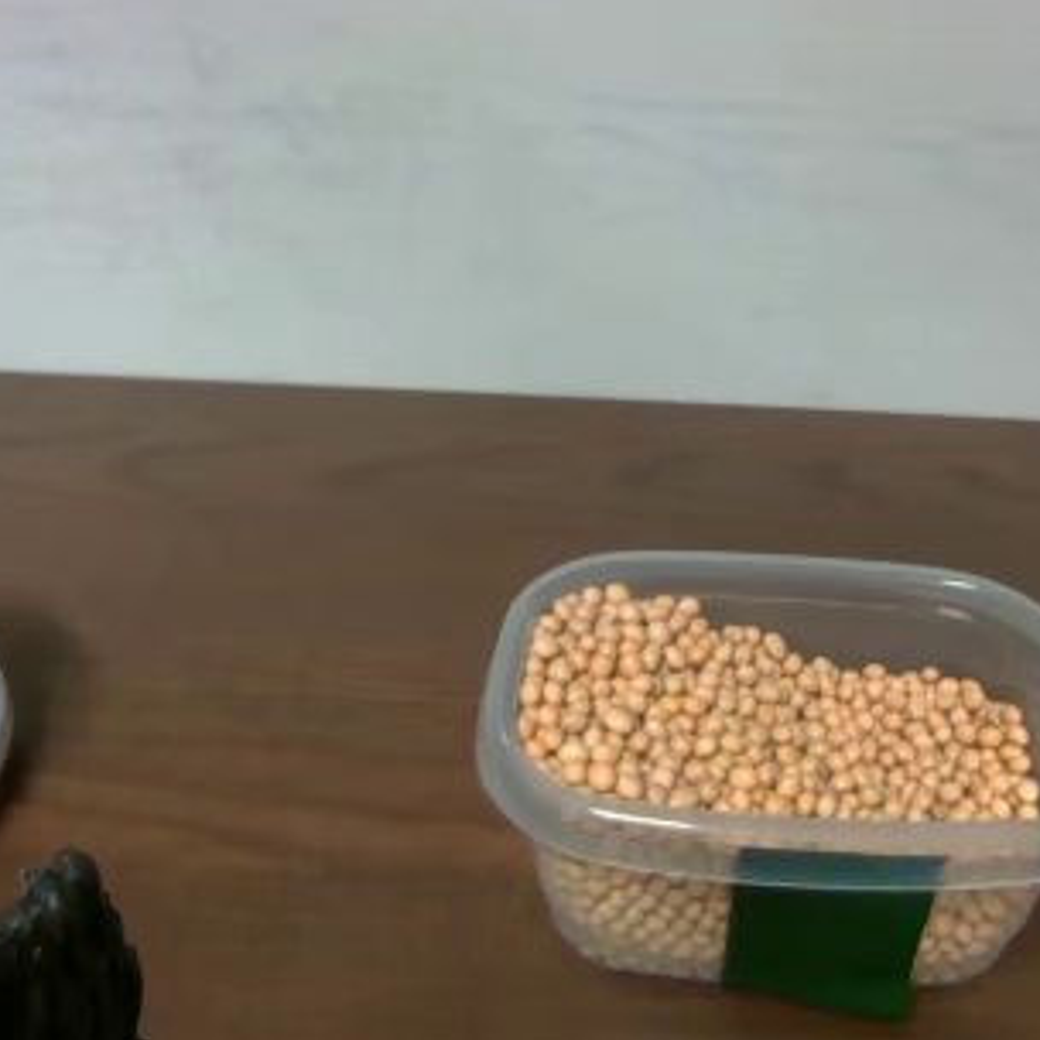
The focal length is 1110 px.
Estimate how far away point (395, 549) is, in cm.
47.2
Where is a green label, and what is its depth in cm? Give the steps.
Location: (819, 945)
Edge pixels: (729, 916), (919, 940)
Size in pixels = √((919 − 729)² + (940 − 916)²) = 192 px
Physical size ≈ 4.7 cm
Depth = focal length × physical size ÷ size in pixels = 1110 × 4.7 ÷ 192 = 27.2 cm
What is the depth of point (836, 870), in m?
0.24
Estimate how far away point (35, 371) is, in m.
0.60
